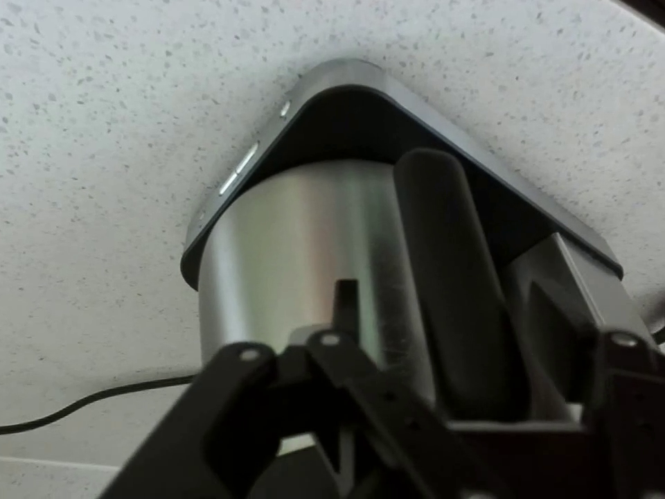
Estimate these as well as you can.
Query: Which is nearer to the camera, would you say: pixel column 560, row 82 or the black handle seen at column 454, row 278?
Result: The black handle seen at column 454, row 278 is closest.
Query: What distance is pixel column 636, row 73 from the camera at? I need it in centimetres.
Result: The depth is 27 cm.
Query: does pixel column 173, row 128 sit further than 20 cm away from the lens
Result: yes
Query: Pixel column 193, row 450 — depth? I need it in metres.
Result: 0.09 m or so.
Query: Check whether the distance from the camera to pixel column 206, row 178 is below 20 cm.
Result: no
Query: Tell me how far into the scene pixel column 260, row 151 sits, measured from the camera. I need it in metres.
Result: Approximately 0.26 m.
